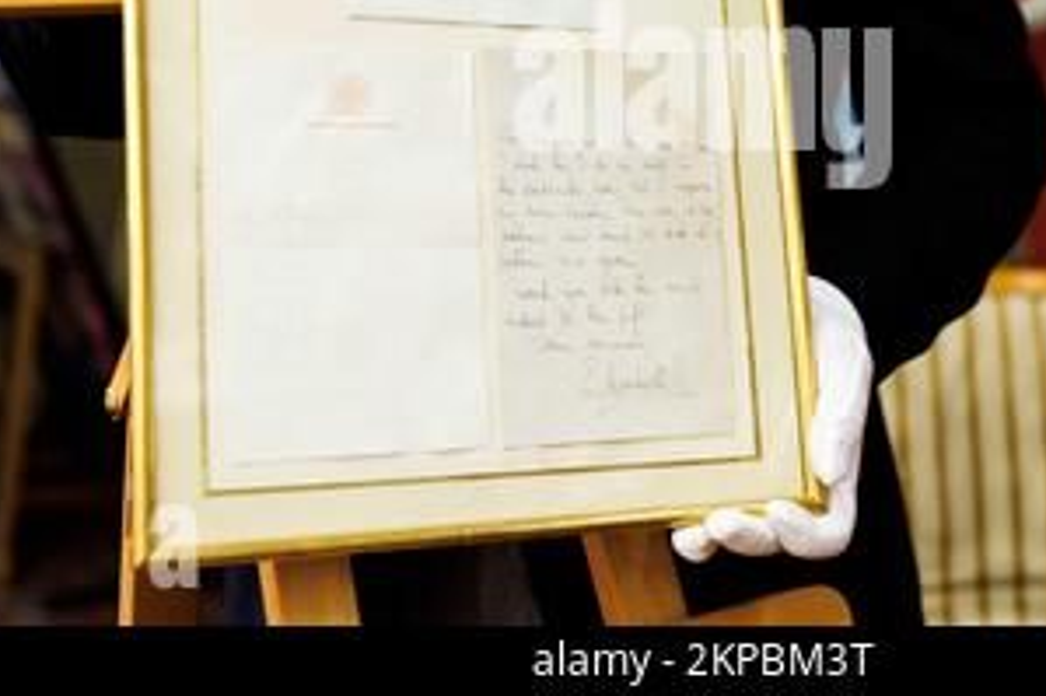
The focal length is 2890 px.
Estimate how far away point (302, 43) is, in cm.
158.0
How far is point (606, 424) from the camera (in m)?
1.618
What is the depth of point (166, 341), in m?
1.523
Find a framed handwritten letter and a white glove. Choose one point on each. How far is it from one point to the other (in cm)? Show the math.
Framed handwritten letter: pixel (453, 99), depth ≈ 161.3 cm
White glove: pixel (827, 452), depth ≈ 164.4 cm
Difference across the image ≈ 29.1 cm
Depth difference = 164.4 − 161.3 = 3.1 cm
Distance = √(difference across the image² + depth difference²) = √(29.1² + 3.1²) = 29.3 cm
